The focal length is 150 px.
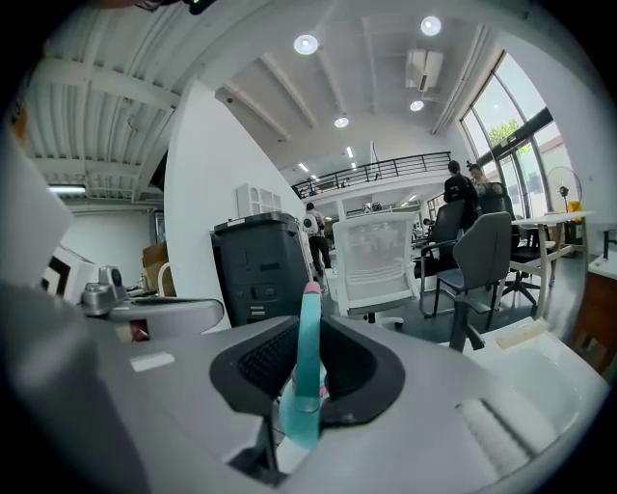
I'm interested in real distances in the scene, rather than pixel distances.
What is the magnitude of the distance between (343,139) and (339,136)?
0.615ft

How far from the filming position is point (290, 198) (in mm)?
3941

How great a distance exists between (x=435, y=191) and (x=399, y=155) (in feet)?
6.44

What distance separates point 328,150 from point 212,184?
510.6 centimetres

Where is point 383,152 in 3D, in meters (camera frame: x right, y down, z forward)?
(2.818, -3.552, 4.755)

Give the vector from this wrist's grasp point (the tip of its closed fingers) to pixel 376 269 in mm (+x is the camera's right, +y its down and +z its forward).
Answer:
(383, 91, 674)

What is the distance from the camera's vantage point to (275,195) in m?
2.92

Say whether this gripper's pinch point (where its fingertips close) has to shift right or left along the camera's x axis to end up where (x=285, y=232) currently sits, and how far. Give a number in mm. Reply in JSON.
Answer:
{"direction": "left", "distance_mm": 149}

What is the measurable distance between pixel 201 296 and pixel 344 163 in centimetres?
646.1

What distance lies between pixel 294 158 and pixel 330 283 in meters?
6.10

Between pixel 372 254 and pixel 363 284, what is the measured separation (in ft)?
0.58

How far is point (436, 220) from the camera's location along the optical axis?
1.23 metres

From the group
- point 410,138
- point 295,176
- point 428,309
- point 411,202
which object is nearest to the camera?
point 428,309

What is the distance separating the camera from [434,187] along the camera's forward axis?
13.706 ft

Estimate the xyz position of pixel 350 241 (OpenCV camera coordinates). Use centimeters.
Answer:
(20.2, -1.4, 72.1)

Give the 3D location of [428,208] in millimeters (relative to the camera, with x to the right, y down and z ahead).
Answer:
(4896, -1478, 4979)

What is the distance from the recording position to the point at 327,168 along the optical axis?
231.36 inches

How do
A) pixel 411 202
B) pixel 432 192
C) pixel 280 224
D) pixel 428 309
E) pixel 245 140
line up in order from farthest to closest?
pixel 411 202
pixel 432 192
pixel 245 140
pixel 428 309
pixel 280 224

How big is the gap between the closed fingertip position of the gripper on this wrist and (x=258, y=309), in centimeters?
89.8

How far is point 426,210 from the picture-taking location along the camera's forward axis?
503.6cm

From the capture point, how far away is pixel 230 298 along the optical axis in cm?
89.8

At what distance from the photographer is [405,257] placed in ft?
2.47

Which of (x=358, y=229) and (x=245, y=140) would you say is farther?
(x=245, y=140)

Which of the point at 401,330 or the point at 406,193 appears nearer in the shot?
the point at 401,330

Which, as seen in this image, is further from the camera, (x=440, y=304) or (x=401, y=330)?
(x=440, y=304)

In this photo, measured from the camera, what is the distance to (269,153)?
5.56 metres

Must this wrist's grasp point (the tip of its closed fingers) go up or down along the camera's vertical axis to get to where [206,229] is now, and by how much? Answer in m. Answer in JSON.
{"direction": "up", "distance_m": 0.156}
